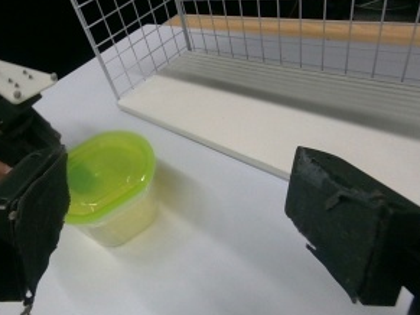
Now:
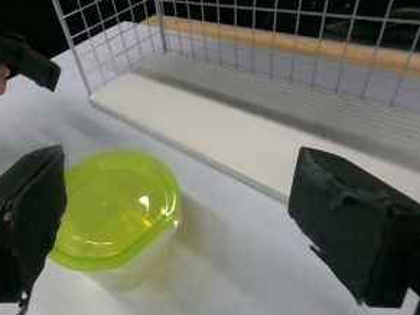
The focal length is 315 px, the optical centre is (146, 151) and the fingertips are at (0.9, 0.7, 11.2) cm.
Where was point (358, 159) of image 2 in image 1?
[395, 144]
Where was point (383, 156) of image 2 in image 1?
out of view
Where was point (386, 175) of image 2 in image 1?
out of view
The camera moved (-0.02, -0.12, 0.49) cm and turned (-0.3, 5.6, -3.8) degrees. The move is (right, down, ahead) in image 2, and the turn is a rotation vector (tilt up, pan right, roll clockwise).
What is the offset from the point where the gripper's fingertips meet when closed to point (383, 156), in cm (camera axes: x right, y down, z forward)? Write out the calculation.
Match in image 1: out of view, so can't triangulate
Depth by eye ≈ 26.0 cm
Right of the camera ≈ 19.8 cm
Down from the camera ≈ 0.5 cm
From the fingertips = (right, down, depth) − fingertips = (19.8, 0.5, 26.0) − (0.9, 0.7, 11.2) = (18.9, -0.2, 14.8) cm
Between the fingers? no
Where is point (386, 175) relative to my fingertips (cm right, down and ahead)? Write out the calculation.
Match in image 1: out of view, so can't triangulate
Depth by eye ≈ 24.6 cm
Right of the camera ≈ 18.9 cm
Down from the camera ≈ 1.9 cm
From the fingertips = (right, down, depth) − fingertips = (18.9, 1.9, 24.6) − (0.9, 0.7, 11.2) = (18.0, 1.2, 13.4) cm
Between the fingers? no
